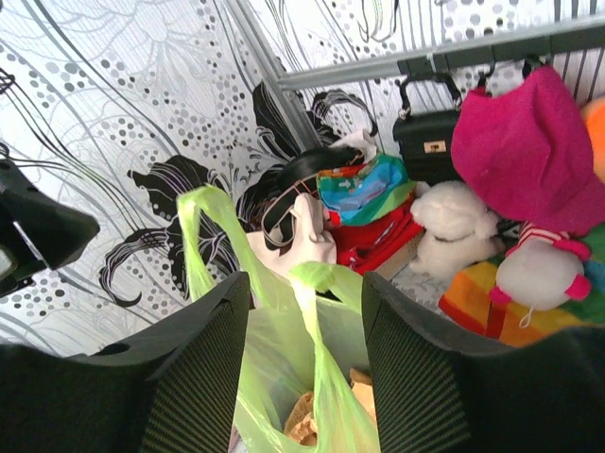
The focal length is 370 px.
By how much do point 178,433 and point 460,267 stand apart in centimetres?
72.7

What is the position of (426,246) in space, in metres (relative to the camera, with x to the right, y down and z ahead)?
(0.250, 0.031, 0.748)

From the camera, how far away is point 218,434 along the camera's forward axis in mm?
98

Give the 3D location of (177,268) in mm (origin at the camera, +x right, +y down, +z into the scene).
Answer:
(-301, 87, 871)

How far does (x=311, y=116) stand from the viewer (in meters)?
0.946

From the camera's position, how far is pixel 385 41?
0.642 metres

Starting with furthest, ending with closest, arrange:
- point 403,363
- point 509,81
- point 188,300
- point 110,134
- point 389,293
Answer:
1. point 188,300
2. point 110,134
3. point 509,81
4. point 389,293
5. point 403,363

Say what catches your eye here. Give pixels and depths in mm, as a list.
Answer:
- white tote bag (304, 237): 777 mm

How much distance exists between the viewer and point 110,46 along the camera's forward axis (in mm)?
679

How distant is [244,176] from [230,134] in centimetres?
11.2

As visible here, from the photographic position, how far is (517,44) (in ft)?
1.539

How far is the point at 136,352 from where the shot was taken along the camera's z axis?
0.069m

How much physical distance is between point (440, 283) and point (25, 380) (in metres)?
0.809

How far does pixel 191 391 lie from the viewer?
7.6 centimetres

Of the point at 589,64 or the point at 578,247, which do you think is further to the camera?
the point at 578,247

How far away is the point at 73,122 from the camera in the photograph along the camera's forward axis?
667 mm

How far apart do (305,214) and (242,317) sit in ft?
2.169

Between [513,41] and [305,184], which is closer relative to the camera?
[513,41]
